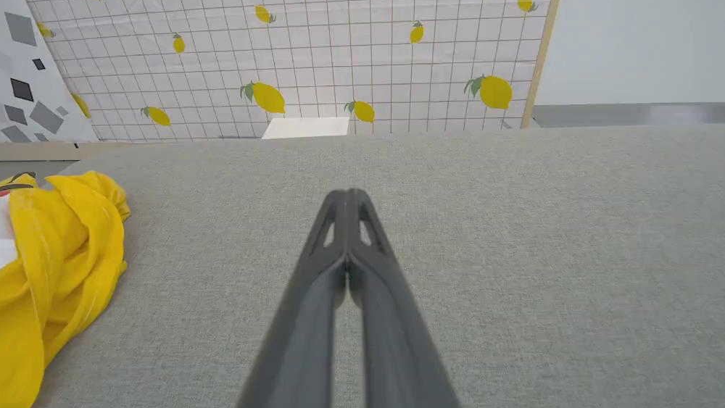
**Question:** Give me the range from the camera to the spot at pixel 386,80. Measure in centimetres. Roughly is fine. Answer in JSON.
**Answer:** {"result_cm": 88}

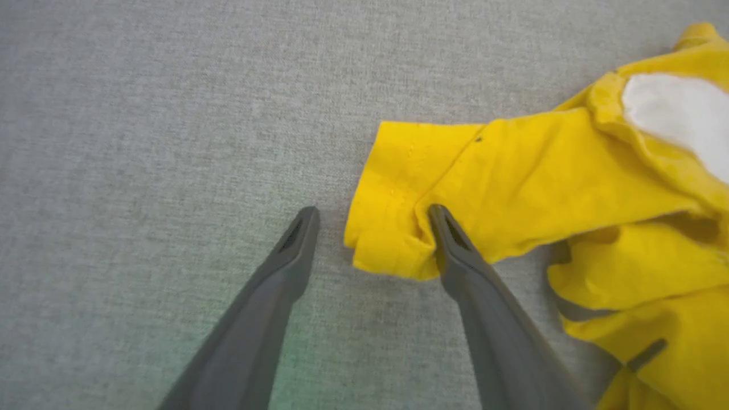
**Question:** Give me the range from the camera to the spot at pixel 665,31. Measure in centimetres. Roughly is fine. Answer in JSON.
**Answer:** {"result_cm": 14}

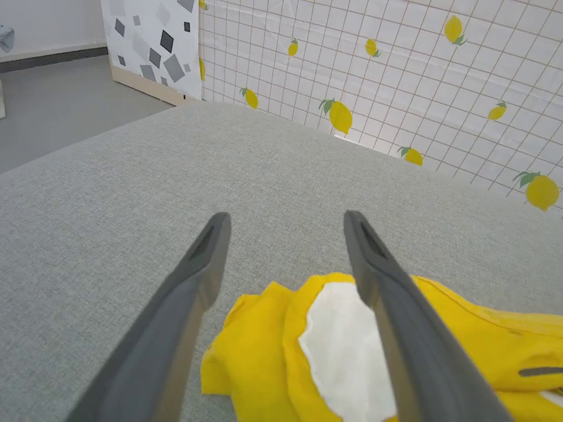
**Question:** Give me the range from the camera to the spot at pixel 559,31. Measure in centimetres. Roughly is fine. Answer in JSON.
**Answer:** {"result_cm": 58}

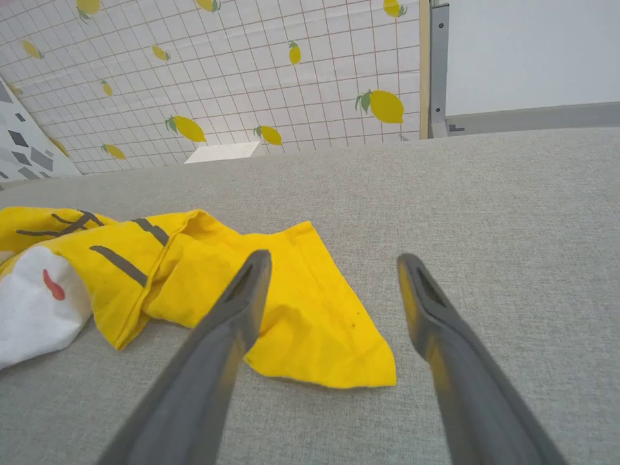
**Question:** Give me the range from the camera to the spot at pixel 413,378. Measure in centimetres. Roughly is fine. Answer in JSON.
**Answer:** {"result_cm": 17}

